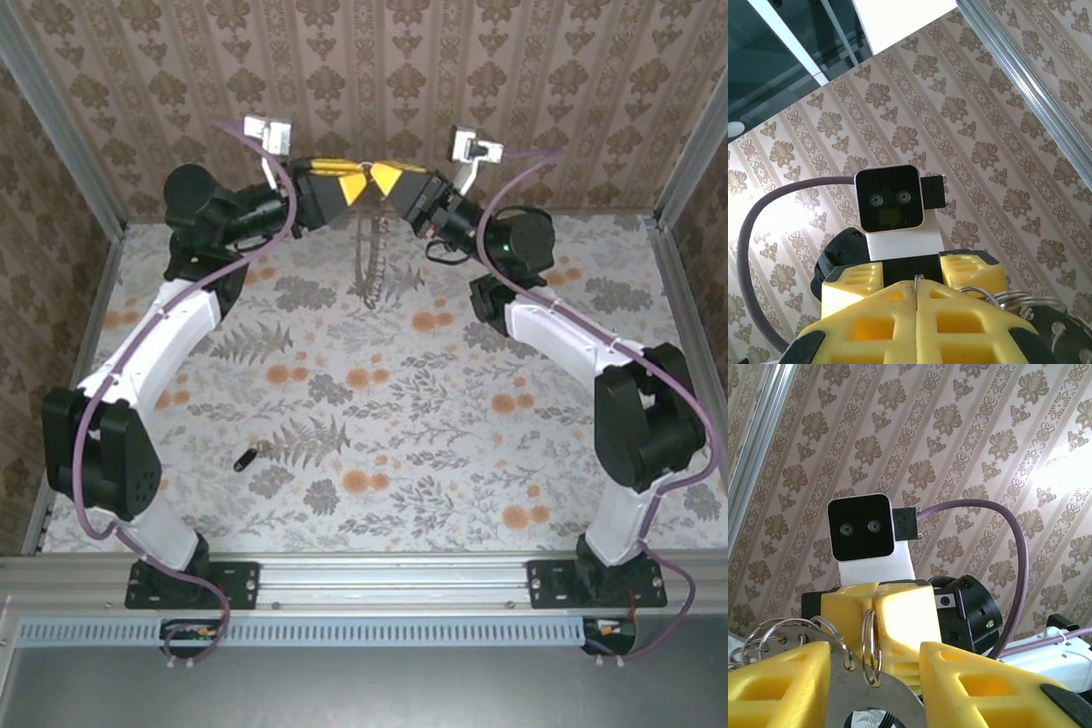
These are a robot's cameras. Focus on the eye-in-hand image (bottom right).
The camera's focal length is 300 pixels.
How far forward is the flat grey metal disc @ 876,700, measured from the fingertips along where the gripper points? 1.2 cm
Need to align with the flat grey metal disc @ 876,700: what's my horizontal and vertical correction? 0.1 cm right / 3.9 cm down
